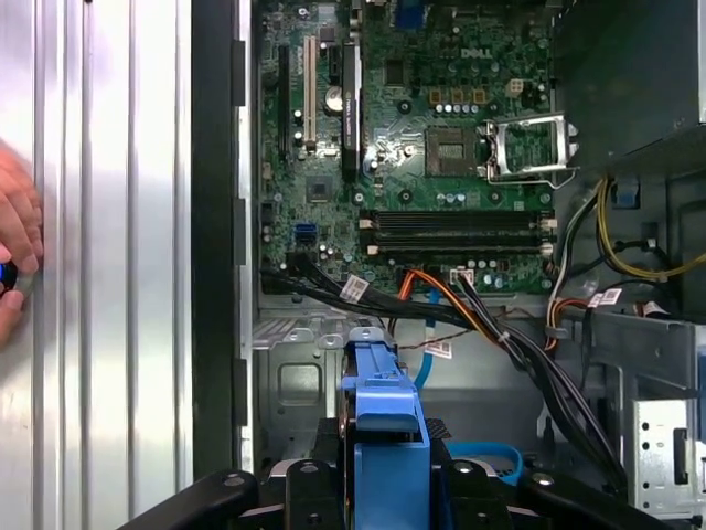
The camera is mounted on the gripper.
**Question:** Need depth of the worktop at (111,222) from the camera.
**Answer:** roughly 37.5 cm

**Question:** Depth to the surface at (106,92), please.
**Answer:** roughly 37.7 cm

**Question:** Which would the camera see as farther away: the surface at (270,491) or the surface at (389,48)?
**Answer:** the surface at (389,48)

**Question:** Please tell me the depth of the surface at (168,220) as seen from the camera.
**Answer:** roughly 37.6 cm

